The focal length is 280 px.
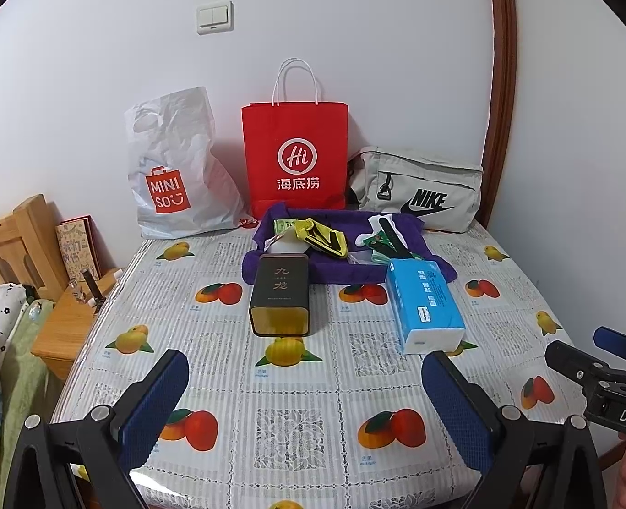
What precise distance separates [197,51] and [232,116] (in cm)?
20.6

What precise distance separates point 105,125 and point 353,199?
2.403ft

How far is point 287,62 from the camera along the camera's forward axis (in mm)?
567

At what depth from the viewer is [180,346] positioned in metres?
0.36

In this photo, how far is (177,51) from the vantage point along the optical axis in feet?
1.65

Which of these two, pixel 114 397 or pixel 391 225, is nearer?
pixel 114 397

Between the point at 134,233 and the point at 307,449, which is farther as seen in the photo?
the point at 134,233

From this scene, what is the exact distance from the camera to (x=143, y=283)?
47.0 cm

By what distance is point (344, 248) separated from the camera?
52.3 centimetres

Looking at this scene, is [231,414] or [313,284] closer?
[231,414]

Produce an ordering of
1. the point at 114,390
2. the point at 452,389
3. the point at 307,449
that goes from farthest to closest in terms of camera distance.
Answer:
the point at 114,390, the point at 307,449, the point at 452,389

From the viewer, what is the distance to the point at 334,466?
23.7 centimetres

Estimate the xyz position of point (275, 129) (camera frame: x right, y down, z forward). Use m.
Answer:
(-0.077, -0.267, 0.554)

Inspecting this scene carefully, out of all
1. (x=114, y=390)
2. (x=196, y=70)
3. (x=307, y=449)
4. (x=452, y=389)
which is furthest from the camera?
(x=196, y=70)

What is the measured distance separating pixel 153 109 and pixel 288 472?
589mm

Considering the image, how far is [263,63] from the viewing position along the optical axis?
22.12 inches

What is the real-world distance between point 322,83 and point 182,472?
31.12 inches

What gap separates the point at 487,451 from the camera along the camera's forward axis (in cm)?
5.4

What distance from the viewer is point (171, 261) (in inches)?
20.86

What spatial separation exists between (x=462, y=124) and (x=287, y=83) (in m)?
0.52

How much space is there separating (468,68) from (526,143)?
0.887 feet

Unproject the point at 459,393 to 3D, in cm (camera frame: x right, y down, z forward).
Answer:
(5.0, 4.6, 7.7)

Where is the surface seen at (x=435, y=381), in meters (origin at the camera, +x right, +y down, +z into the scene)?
(0.050, 0.050, 0.096)
